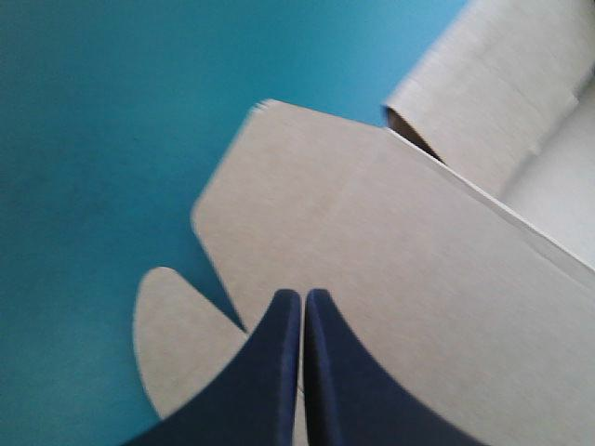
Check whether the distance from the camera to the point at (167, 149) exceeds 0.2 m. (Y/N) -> Y
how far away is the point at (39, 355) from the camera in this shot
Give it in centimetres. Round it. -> 40 cm
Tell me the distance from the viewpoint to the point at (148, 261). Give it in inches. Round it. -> 16 in
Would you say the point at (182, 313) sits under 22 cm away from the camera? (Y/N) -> N
